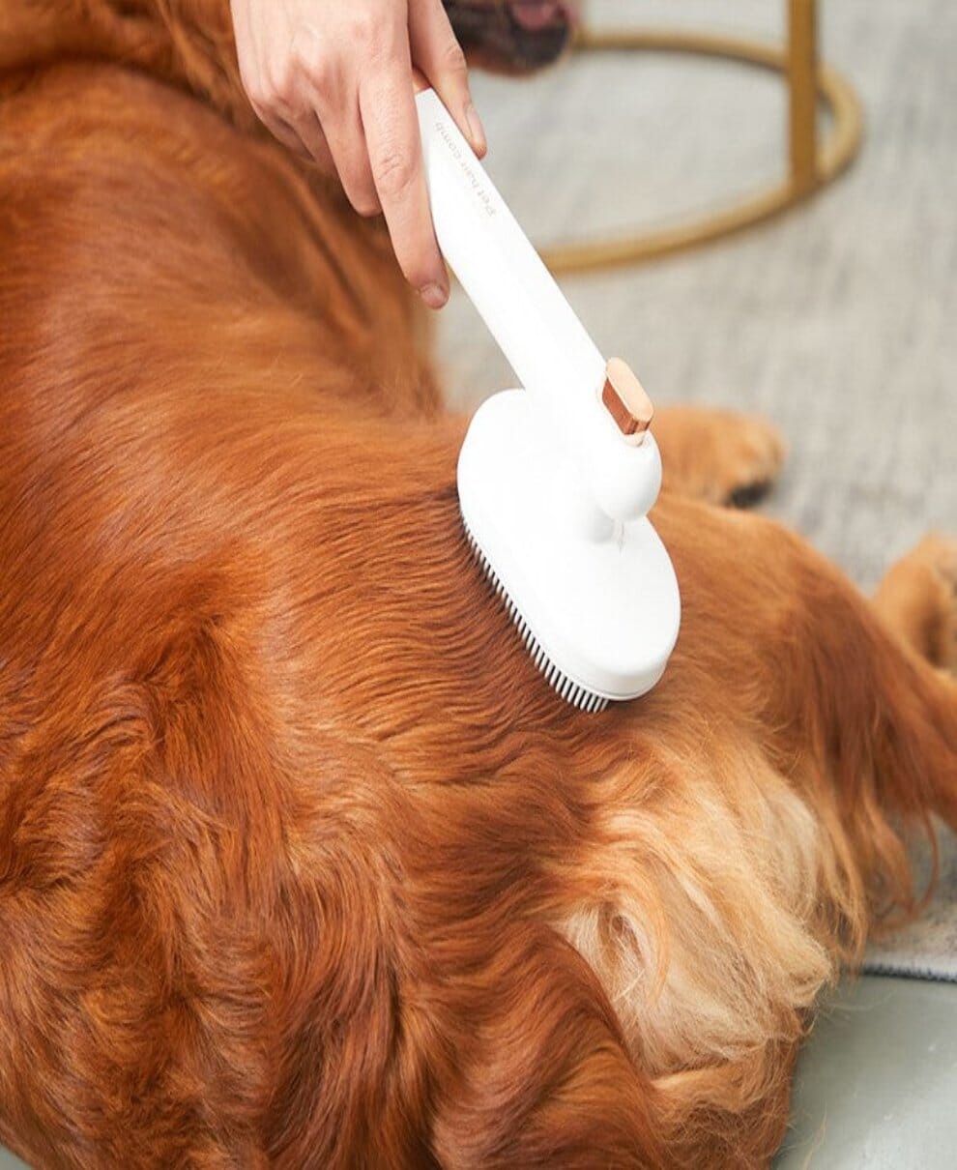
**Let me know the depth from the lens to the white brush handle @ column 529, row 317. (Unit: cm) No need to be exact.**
I'd say 71 centimeters.

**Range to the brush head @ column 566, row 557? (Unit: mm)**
Its depth is about 695 millimeters.

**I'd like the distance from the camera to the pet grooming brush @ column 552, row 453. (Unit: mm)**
712 millimeters or so.

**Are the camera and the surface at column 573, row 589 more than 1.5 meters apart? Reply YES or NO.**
NO

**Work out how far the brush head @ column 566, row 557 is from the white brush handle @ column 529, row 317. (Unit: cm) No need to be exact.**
They're about 8 centimeters apart.

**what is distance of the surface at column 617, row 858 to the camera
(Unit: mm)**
Around 688 millimeters.

